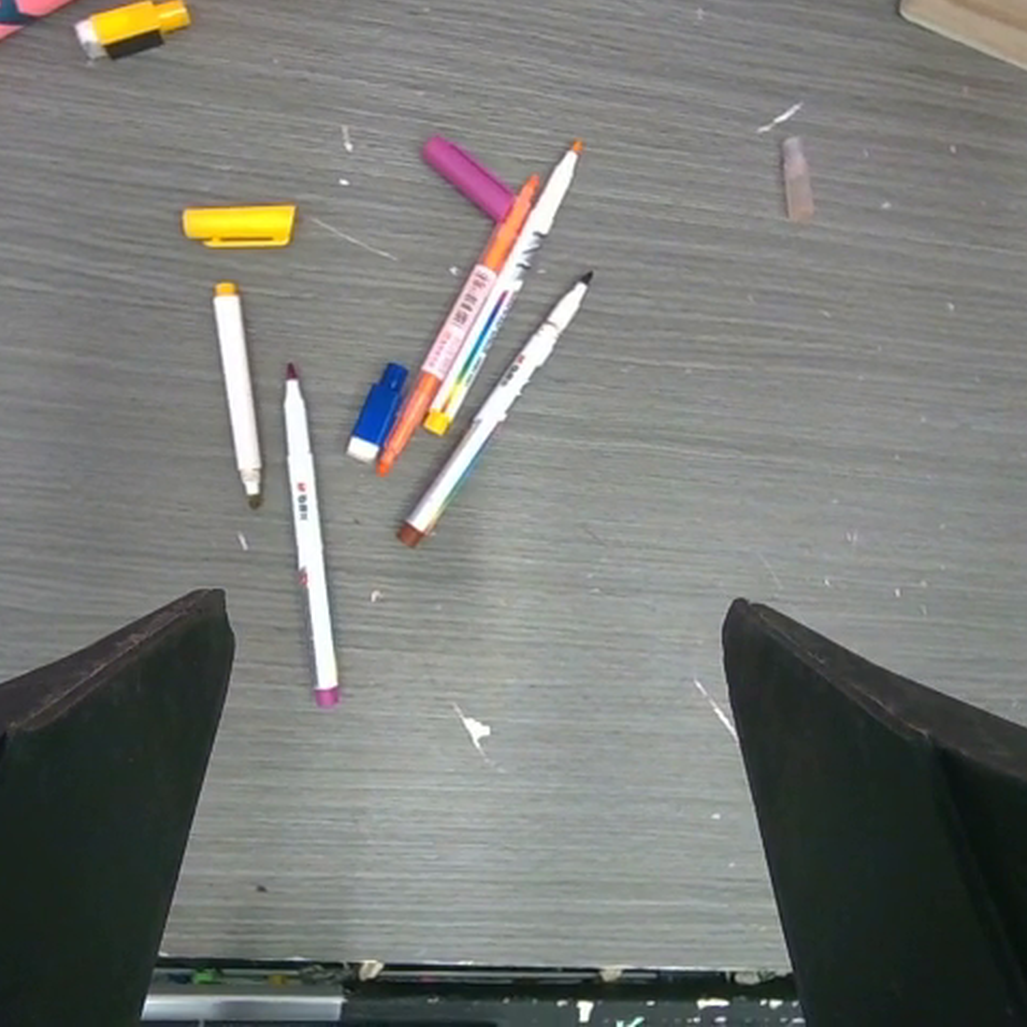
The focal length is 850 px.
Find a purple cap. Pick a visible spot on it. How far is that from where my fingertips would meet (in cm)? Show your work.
Where the fingertips would meet: pixel (475, 611), depth ~ 14.9 cm
Purple cap: pixel (490, 194), depth ~ 33.7 cm
Ahead = object depth - fingertip depth = 33.7 - 14.9 = 18.8 cm
Right of the fingertips ~ 0.3 cm
Down from the fingertips ~ -14.5 cm
Distance = sqrt(ahead**2 + right**2 + down**2) = sqrt(18.8**2 + 0.3**2 + (-14.5)**2) = 23.7 cm
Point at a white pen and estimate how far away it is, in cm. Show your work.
Pixel: (295, 409)
Opposite edges: (288, 366), (328, 707)
Size in the image = sqrt((328 - 288)**2 + (707 - 366)**2) = 343 px
Physical size ~ 13.5 cm
Distance from the camera = focal length * physical size / size in the image = 850 * 13.5 / 343 = 33.5 cm
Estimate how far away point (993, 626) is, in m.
0.38
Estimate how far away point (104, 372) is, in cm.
32.5
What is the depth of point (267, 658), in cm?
33.5
